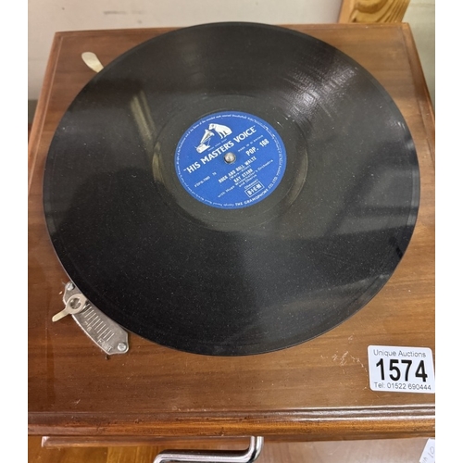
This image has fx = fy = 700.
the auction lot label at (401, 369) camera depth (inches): 16.8
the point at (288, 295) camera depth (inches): 17.2
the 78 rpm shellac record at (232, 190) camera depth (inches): 19.0
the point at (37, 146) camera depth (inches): 20.0
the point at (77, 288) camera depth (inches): 17.6
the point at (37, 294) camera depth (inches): 17.8
